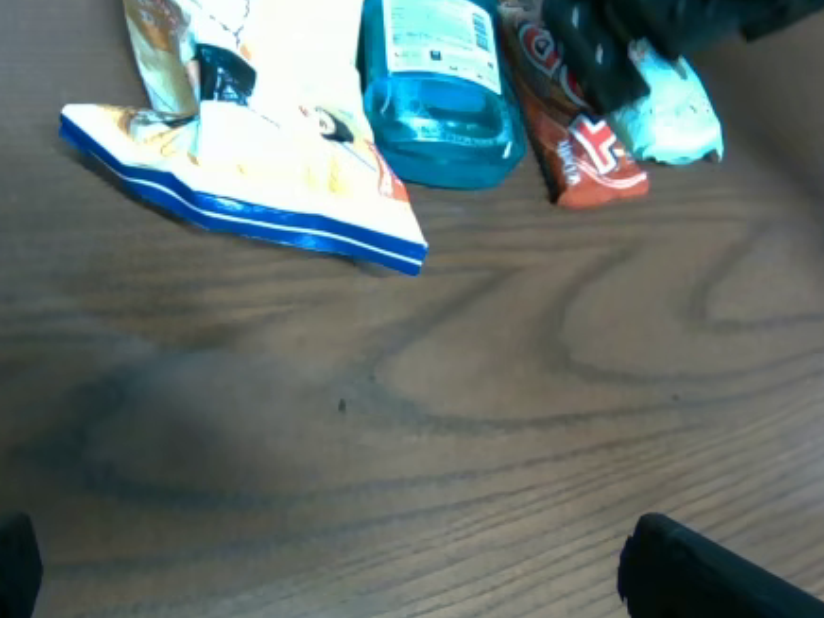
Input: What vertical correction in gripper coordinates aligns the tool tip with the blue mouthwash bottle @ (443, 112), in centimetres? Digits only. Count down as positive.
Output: -4.0
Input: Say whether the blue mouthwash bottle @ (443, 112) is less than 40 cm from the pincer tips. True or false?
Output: True.
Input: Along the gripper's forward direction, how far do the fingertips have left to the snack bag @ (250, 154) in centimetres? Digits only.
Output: 13.4
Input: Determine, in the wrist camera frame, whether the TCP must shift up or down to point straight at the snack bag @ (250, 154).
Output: up
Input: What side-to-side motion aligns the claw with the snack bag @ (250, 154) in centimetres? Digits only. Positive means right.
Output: -2.5
